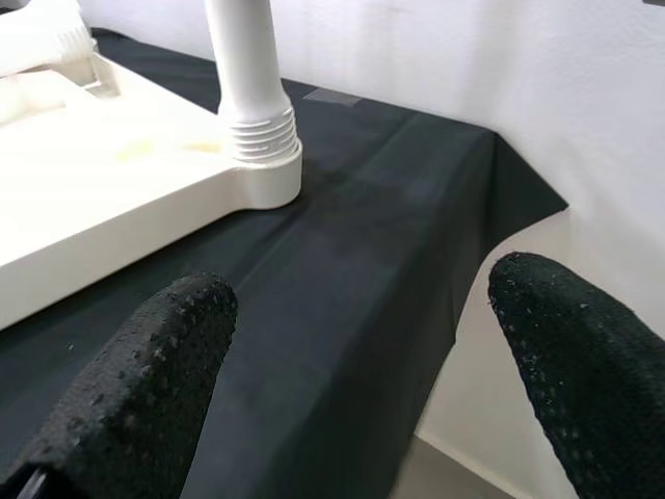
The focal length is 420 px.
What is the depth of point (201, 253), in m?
0.285
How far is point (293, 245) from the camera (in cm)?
29.0
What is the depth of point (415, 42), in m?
0.406
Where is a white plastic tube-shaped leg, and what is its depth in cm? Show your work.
Location: (255, 106)
Endpoints: (220, 85), (279, 75)
Size in pixels = sqrt((279 - 220)^2 + (85 - 75)^2) = 60 px
Real size: about 3.9 cm
Distance from the camera = focal length * real size / size in pixels = 420 * 3.9 / 60 = 27.3 cm
